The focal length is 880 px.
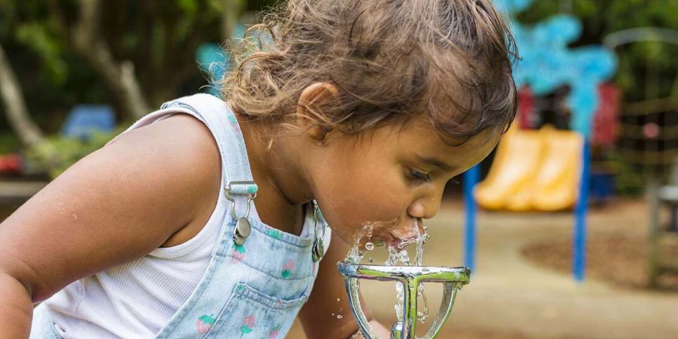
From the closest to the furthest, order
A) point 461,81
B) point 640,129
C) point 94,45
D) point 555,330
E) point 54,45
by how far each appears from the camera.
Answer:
point 461,81, point 555,330, point 94,45, point 54,45, point 640,129

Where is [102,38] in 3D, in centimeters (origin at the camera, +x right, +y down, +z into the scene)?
(-167, -92, 615)

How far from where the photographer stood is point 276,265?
1286 mm

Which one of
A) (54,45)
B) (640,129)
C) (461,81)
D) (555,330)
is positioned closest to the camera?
(461,81)

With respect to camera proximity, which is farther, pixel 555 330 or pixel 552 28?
pixel 552 28

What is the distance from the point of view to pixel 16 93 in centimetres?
637

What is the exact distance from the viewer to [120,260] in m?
1.09

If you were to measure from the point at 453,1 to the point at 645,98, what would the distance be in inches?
481

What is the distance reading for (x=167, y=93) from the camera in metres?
7.28

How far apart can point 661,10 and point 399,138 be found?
1189 centimetres

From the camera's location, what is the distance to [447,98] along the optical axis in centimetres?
112

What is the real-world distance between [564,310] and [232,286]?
13.2 feet

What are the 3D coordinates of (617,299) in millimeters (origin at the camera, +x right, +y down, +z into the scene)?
(1626, 760, 5184)

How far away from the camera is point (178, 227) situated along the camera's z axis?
3.75ft

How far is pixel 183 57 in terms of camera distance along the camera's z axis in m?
7.33

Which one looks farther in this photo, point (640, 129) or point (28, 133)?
point (640, 129)

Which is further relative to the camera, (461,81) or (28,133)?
(28,133)

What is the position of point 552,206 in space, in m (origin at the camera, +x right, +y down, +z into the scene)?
(1.49, 0.26, 6.20)

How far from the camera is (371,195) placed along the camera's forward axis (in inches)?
45.0

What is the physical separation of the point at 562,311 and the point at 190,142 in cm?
412

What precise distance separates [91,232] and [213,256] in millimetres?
201

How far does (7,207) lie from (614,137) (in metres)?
7.14

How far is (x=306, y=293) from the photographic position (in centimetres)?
138
